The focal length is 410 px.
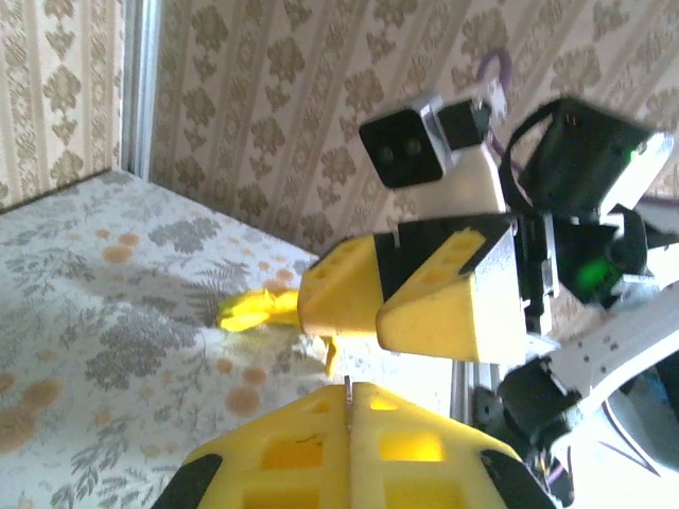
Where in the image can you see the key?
[349,385]

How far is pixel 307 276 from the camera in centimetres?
21.0

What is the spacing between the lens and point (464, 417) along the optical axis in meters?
0.551

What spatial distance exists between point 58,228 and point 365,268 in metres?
0.596

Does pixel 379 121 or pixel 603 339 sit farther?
pixel 603 339

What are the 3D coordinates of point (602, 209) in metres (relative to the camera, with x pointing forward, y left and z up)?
(0.240, -0.151, 0.027)

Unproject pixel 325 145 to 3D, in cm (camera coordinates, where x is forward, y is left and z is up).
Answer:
(73.2, 3.2, 19.4)

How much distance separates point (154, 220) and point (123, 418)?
0.377 m

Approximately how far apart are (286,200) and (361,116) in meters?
0.220

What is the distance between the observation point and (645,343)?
1.341 ft

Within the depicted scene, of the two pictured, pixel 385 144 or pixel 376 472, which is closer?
pixel 376 472

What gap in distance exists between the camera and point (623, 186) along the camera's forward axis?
238 mm

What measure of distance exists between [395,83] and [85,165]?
566mm

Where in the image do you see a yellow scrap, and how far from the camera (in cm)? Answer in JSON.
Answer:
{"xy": [256, 310], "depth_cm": 55.0}

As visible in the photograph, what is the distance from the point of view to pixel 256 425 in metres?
0.073

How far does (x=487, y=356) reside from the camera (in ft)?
0.504

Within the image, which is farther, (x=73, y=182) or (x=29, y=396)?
(x=73, y=182)

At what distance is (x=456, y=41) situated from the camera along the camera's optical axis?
23.86 inches

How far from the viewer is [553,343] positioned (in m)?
0.778
